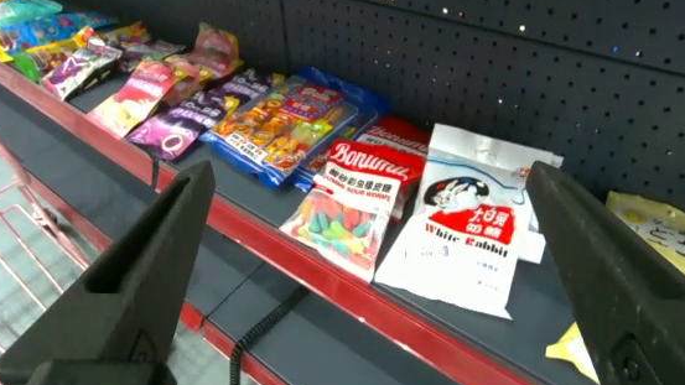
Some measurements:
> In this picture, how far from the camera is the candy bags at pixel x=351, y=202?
486 mm
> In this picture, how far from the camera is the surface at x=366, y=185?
492 mm
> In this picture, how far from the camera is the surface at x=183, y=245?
101 mm
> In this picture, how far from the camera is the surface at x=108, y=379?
62 mm
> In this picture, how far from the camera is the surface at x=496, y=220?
441 mm
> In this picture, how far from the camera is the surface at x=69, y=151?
1211 mm
